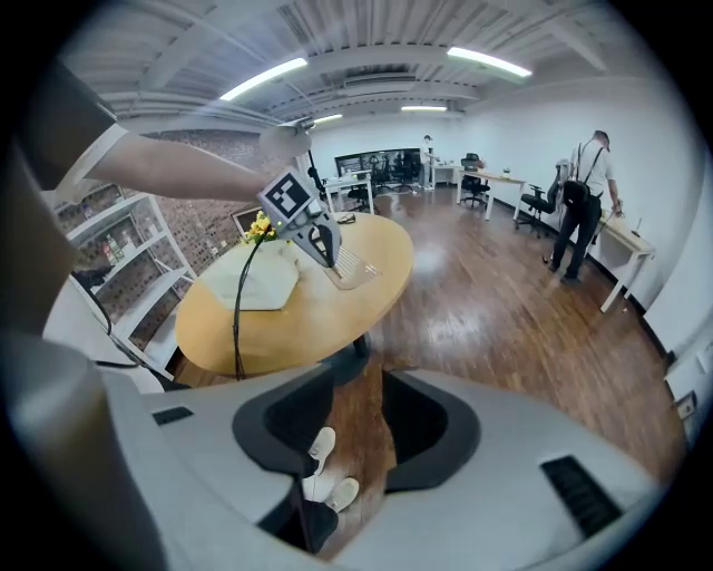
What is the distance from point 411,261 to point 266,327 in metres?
0.403

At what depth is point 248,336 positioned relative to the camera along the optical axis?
32.8cm

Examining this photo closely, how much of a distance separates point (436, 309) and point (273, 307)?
1150 mm

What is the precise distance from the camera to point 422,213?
2.866 m

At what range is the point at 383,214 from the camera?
3036mm

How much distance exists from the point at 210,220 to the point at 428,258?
3147mm

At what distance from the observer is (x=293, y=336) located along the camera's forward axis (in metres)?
0.318

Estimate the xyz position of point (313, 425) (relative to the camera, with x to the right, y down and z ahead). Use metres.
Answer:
(-0.027, 0.085, 0.081)

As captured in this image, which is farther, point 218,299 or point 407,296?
point 407,296

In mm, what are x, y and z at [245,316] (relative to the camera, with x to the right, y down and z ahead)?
(-286, 85, 378)

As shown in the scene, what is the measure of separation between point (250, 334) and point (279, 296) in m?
0.111

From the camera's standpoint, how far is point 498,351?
83.6cm

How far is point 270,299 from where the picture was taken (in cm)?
34.2

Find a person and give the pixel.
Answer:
(584, 209)

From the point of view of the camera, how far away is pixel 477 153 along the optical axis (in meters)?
3.090

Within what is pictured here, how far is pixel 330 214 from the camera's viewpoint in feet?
1.001

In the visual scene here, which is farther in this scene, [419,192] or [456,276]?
[419,192]

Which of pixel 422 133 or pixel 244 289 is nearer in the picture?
pixel 244 289
